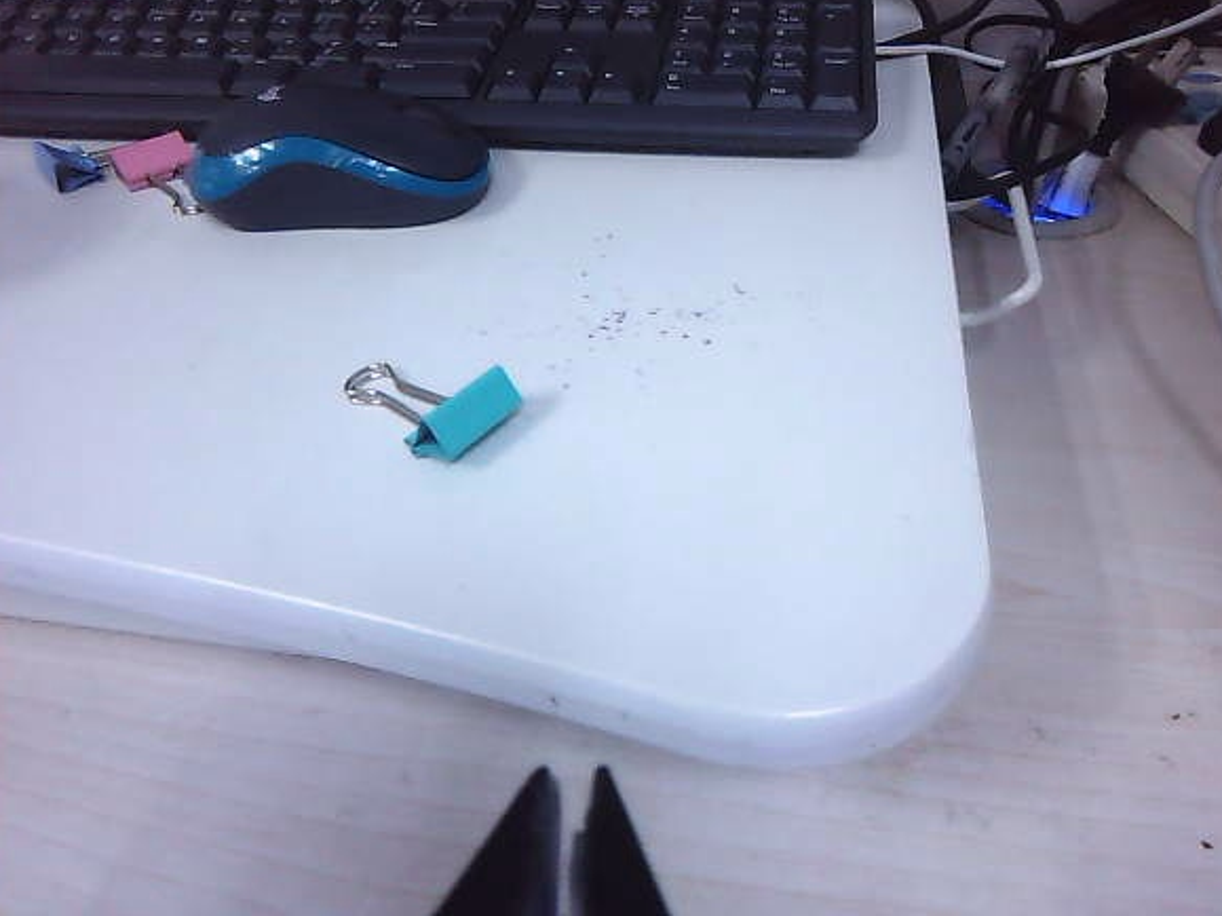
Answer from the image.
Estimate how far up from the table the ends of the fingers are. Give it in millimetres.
The drop is 69mm.

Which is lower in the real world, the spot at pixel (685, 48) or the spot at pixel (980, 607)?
The spot at pixel (980, 607) is lower.

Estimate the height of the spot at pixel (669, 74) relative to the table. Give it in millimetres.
It's 22mm up.

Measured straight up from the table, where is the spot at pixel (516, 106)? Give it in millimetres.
It's 17mm up.

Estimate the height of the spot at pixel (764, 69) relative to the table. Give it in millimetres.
Its height is 23mm.

